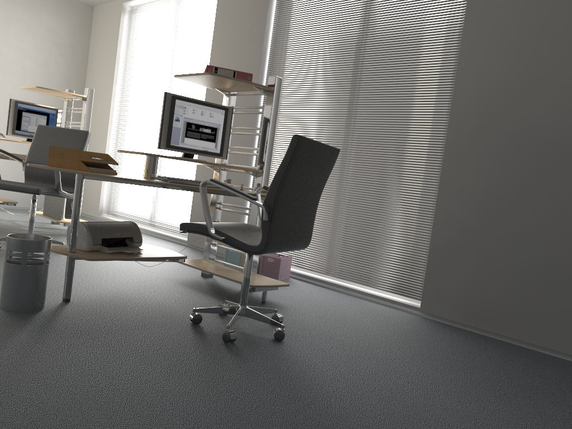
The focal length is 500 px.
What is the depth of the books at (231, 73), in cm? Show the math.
Edge pixels: (205, 67), (252, 77)
Physical size ≈ 33.9 cm
Size in pixels = √((252 − 205)² + (77 − 67)²) = 48 px
Depth = focal length × physical size ÷ size in pixels = 500 × 33.9 ÷ 48 = 353.1 cm
